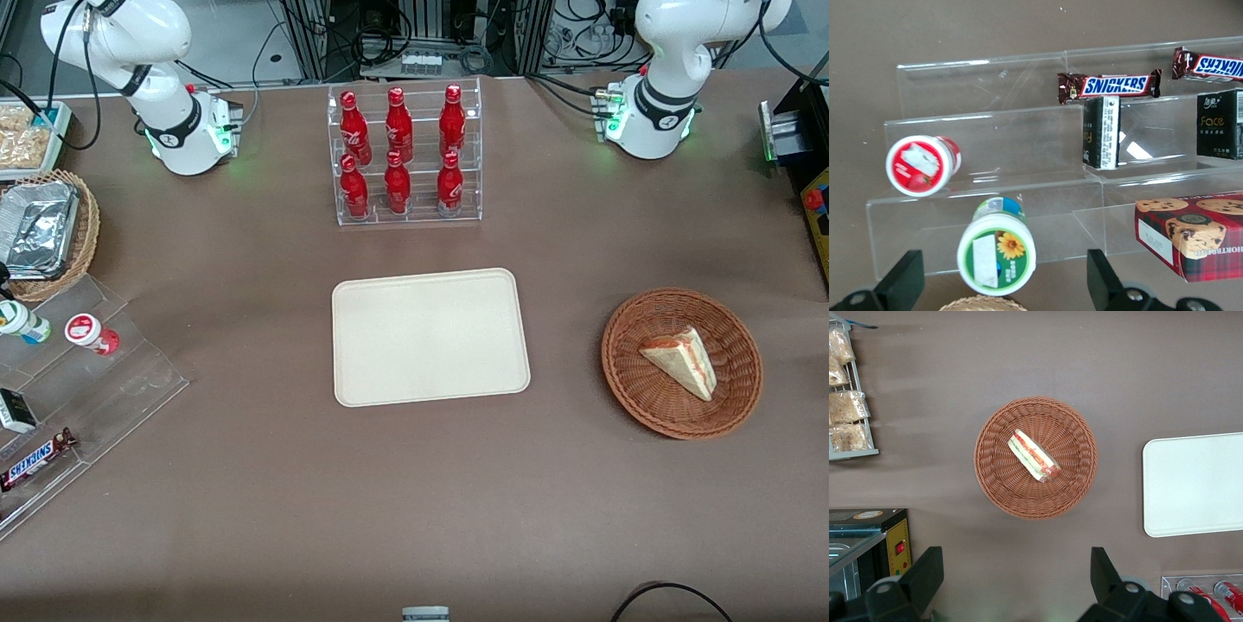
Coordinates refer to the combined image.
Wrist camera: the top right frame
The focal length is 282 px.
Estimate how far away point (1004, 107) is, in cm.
41.7
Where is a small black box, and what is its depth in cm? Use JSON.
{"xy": [1225, 124], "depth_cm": 29.7}
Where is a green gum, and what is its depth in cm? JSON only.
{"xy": [996, 252], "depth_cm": 19.2}
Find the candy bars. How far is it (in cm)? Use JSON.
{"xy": [1108, 86], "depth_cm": 37.6}
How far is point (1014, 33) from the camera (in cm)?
41.0
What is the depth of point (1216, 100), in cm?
30.9
